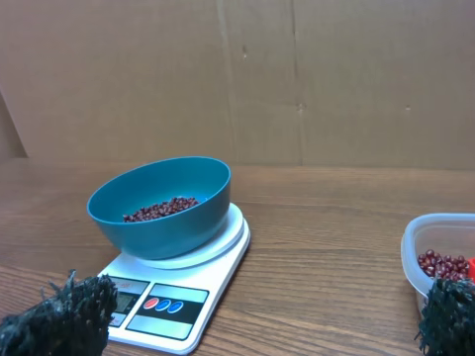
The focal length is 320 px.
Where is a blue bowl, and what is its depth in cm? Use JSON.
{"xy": [187, 177], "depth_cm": 46.9}
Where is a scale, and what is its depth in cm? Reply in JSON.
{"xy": [171, 288], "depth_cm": 33.8}
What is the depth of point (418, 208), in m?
0.47
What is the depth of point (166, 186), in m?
0.46
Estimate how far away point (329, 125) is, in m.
0.60
